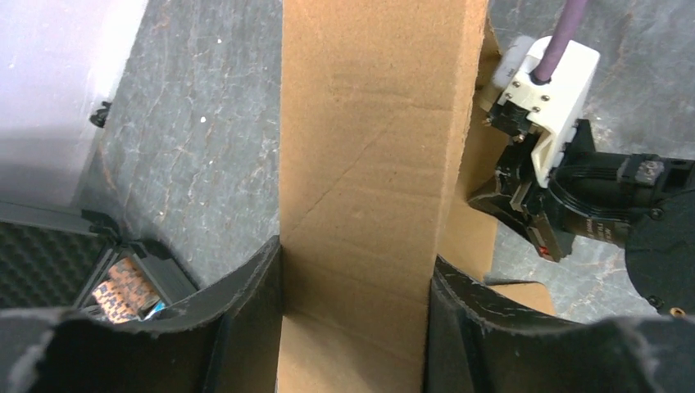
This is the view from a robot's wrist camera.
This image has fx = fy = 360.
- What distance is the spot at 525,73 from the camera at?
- About 174 mm from the camera.
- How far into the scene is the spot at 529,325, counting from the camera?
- Roughly 61 mm from the viewpoint.
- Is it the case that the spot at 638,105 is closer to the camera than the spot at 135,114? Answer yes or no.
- Yes.
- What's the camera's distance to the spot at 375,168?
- Looks like 104 mm.
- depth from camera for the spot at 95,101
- 514 mm, roughly.
